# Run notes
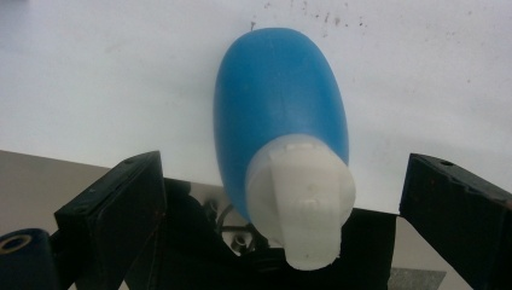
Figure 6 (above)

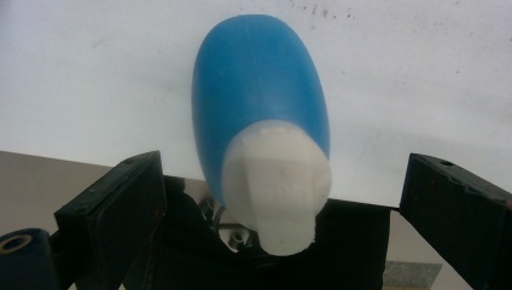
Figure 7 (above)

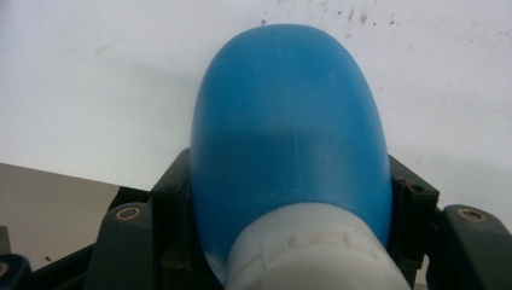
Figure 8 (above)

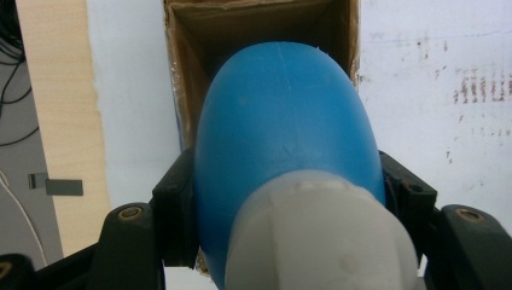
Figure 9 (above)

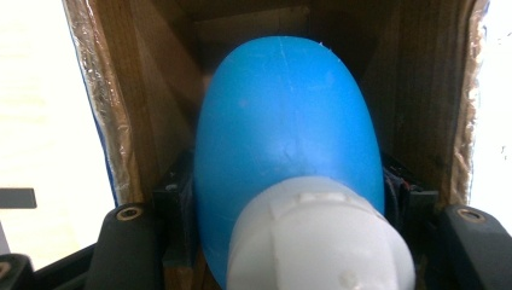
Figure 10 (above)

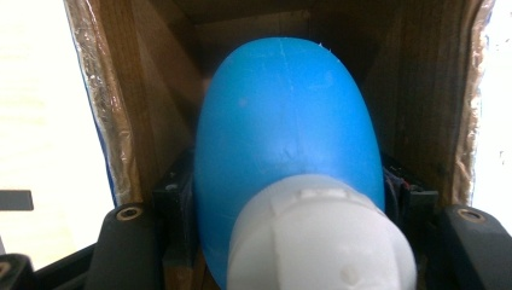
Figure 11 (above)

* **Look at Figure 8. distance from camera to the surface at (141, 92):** 202 mm
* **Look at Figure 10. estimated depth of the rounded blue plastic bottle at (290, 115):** 72 mm
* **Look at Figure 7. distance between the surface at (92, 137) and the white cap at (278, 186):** 238 mm
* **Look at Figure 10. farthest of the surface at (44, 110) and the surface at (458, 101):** The surface at (44, 110)
